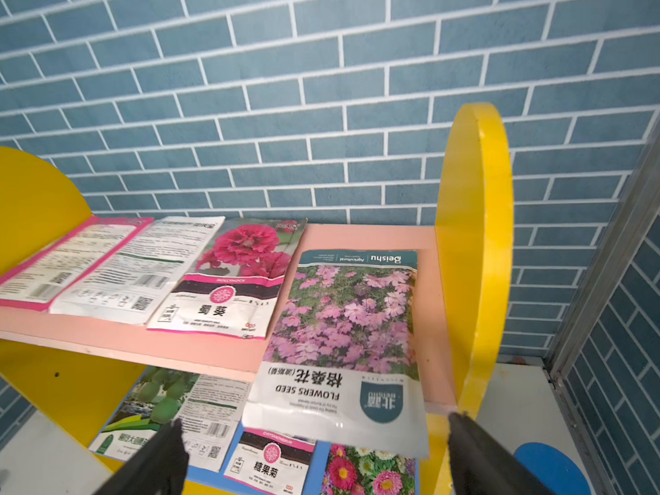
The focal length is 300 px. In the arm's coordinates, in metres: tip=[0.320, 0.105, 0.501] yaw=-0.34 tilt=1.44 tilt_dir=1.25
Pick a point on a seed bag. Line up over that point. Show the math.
Seed bag: at (339, 342)
Where the gripper would land: below the image
Error right in the image ≈ 0.011 m
Error up in the image ≈ 0.107 m
Image right, in the arm's axes = (cos(yaw), sin(yaw)) = (cos(-0.34), sin(-0.34)) = (0.943, -0.333)
Image up, in the arm's axes = (-sin(yaw), cos(yaw)) = (0.333, 0.943)
Move = error right × image right + error up × image up = 0.011 × (0.943, -0.333) + 0.107 × (0.333, 0.943) = (0.046, 0.097) m
Target = tip + move = (0.320, 0.105) + (0.046, 0.097) = (0.366, 0.202) m
Length of the move = √(0.046² + 0.097²) = 0.107 m
Already lined up (within 0.02 m)? 0.107 ≥ 0.02, so no
